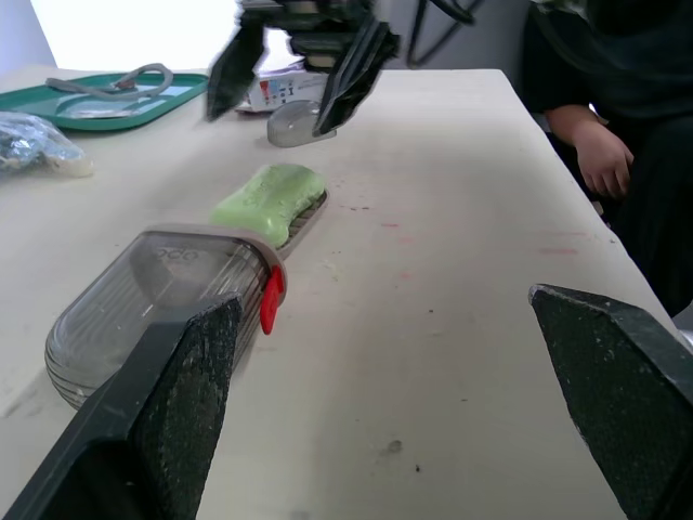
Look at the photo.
Is the red latch at [272, 300] nearer to the camera than pixel [323, 30], or the other way round? Answer in a sentence. That's the red latch at [272, 300].
Work out how far the red latch at [272, 300] is from pixel [635, 378]. (Unit: cm) Round it. Answer in a sentence. It comes to 13 cm.
Estimate how far from the lens pixel [556, 332] is. (Unit: cm) Round it. Tell me briefly. Estimated at 9 cm.
How far back from the lens is pixel [511, 218]? (Unit: cm) Round it. Tell me briefly. About 26 cm.
For my depth test, please say which of pixel [642, 239] and pixel [635, 378] is the farther object. Answer in a sentence. The more distant is pixel [642, 239].
In this picture, how far from the camera is pixel [600, 254]? (Unit: cm) Round it. Tell me briefly. About 22 cm from the camera.
